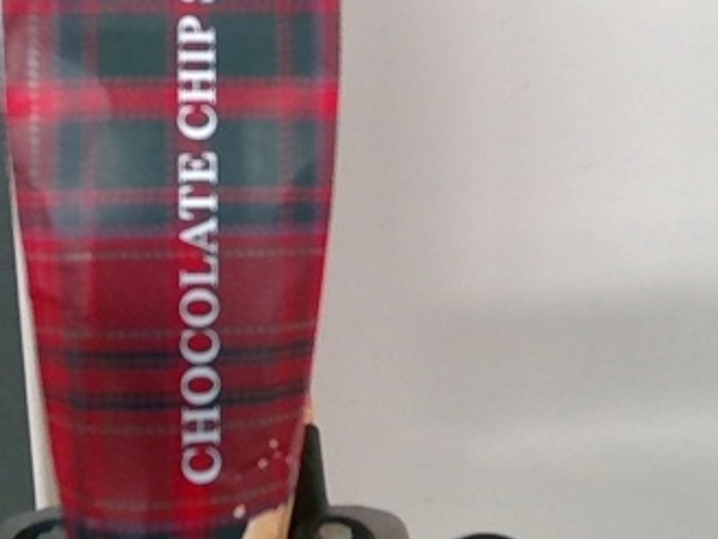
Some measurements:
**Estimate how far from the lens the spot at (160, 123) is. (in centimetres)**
around 9.8 centimetres

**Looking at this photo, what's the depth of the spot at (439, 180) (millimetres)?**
around 230 millimetres

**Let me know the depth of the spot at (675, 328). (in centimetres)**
around 24.7 centimetres

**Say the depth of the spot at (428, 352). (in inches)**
around 9.4 inches

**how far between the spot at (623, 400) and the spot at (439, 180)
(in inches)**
around 3.2 inches

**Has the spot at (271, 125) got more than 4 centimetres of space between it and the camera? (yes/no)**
yes

